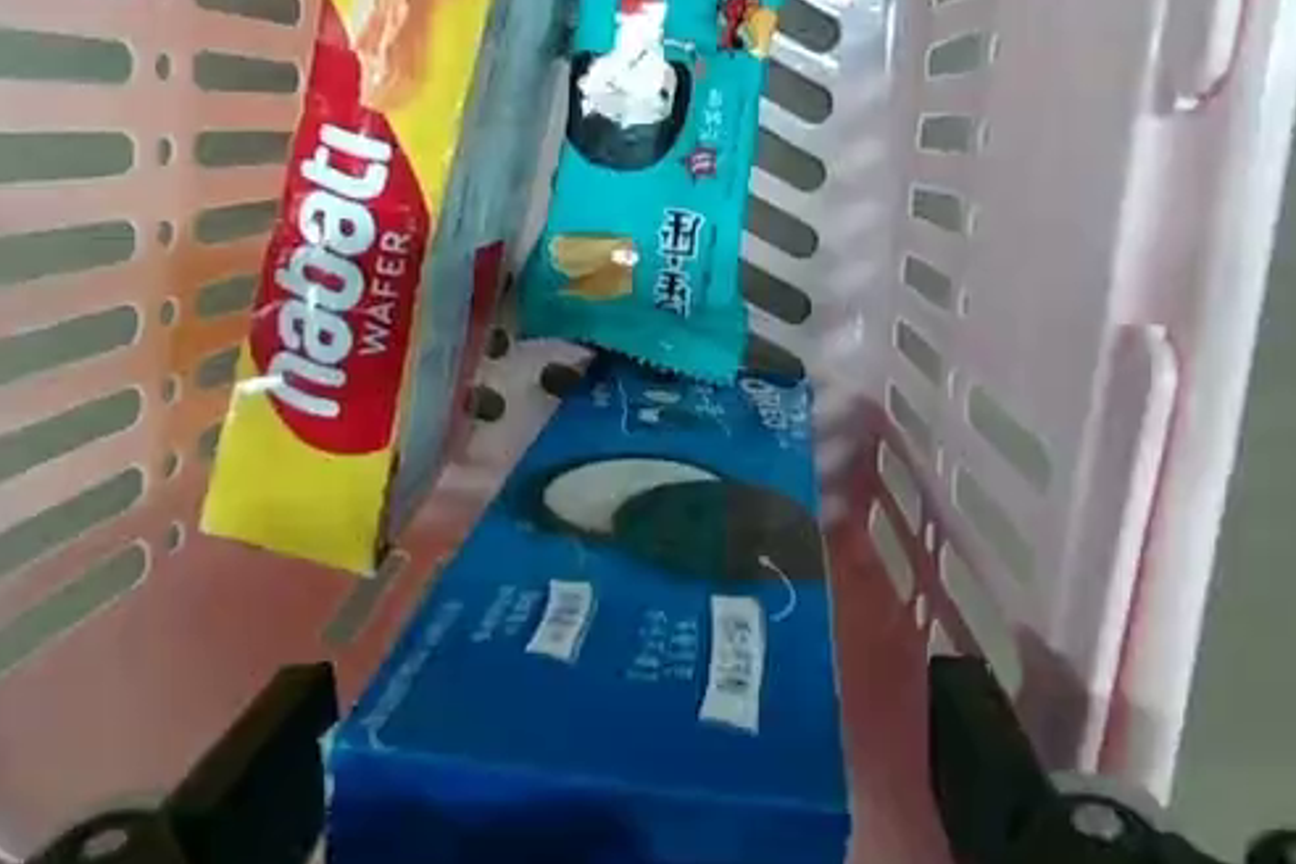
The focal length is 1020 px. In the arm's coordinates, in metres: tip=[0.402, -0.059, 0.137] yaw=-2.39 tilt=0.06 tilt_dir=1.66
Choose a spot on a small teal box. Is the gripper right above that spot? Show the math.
Small teal box: pixel (662, 93)
Spot straight below the gripper: (643, 667)
Offset right in the image: about -0.004 m
Offset up in the image: about 0.090 m
Image right, in the arm's axes = (cos(yaw), sin(yaw)) = (cos(-2.39), sin(-2.39)) = (-0.731, -0.683)
Image up, in the arm's axes = (-sin(yaw), cos(yaw)) = (0.683, -0.731)
Move = offset right * image right + offset up * image up = -0.004 * (-0.731, -0.683) + 0.090 * (0.683, -0.731) = (0.064, -0.063) m
New position = tip + move = (0.402, -0.059) + (0.064, -0.063) = (0.466, -0.122) m
Length of the move = sqrt(0.064^2 + (-0.063)^2) = 0.090 m
Lined up (within 0.02 m)? 0.090 >= 0.02, so no
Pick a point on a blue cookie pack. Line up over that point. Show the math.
Blue cookie pack: pixel (604, 675)
Spot straight below the gripper: (643, 667)
Offset right in the image: about -0.002 m
Offset up in the image: about 0.013 m
Image right, in the arm's axes = (cos(yaw), sin(yaw)) = (cos(-2.39), sin(-2.39)) = (-0.731, -0.683)
Image up, in the arm's axes = (-sin(yaw), cos(yaw)) = (0.683, -0.731)
Move = offset right * image right + offset up * image up = -0.002 * (-0.731, -0.683) + 0.013 * (0.683, -0.731) = (0.010, -0.008) m
New position = tip + move = (0.402, -0.059) + (0.010, -0.008) = (0.412, -0.067) m
Length of the move = sqrt(0.010^2 + (-0.008)^2) = 0.013 m
Already lined up (within 0.02 m)? 0.013 < 0.02, so yes
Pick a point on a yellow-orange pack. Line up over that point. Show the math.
Yellow-orange pack: pixel (391, 175)
Spot straight below the gripper: (643, 667)
Offset right in the image: about -0.046 m
Offset up in the image: about 0.073 m
Image right, in the arm's axes = (cos(yaw), sin(yaw)) = (cos(-2.39), sin(-2.39)) = (-0.731, -0.683)
Image up, in the arm's axes = (-sin(yaw), cos(yaw)) = (0.683, -0.731)
Move = offset right * image right + offset up * image up = -0.046 * (-0.731, -0.683) + 0.073 * (0.683, -0.731) = (0.083, -0.022) m
New position = tip + move = (0.402, -0.059) + (0.083, -0.022) = (0.485, -0.081) m
Length of the move = sqrt(0.083^2 + (-0.022)^2) = 0.086 m
Already lined up (within 0.02 m)? 0.086 >= 0.02, so no
